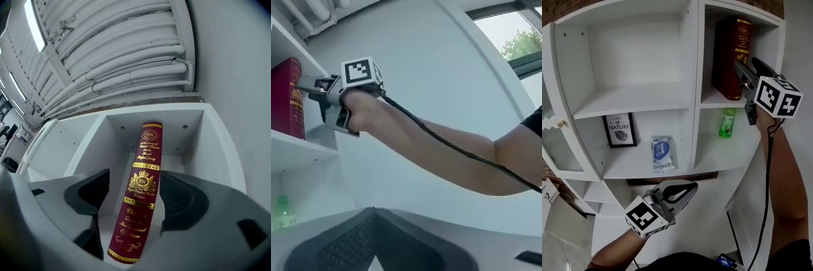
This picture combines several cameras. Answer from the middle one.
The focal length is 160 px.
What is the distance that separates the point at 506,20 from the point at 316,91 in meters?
1.836

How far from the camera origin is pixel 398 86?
0.842m

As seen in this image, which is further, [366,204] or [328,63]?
[328,63]

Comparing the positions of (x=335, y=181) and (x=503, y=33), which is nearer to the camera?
(x=335, y=181)

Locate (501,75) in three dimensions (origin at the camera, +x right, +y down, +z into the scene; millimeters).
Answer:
(507, -306, 781)

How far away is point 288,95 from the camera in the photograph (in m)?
0.321

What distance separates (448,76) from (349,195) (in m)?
0.734

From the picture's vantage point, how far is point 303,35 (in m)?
0.982

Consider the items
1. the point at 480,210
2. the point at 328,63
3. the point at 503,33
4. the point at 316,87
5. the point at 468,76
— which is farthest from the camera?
the point at 503,33

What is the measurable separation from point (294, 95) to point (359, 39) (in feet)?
2.808

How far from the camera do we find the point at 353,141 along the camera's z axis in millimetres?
798

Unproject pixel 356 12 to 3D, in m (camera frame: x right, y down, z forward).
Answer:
(-0.374, -1.024, 1.068)

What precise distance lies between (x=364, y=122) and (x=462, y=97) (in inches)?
24.84

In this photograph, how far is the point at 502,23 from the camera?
126.0 centimetres

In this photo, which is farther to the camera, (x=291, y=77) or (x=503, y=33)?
(x=503, y=33)

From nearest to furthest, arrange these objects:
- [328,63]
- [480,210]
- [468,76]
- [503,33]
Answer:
[480,210], [468,76], [328,63], [503,33]

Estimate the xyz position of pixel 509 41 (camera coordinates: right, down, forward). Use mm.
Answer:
(930, -791, 1199)

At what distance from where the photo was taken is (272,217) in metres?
0.330

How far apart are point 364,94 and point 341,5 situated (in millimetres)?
921

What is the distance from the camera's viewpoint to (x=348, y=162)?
0.774m

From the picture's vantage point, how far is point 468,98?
2.560 feet

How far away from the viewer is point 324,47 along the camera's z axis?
1012 mm

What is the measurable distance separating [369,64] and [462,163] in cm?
24.9
